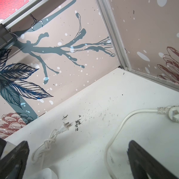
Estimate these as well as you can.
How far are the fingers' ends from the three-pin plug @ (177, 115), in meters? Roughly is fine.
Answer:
0.22 meters
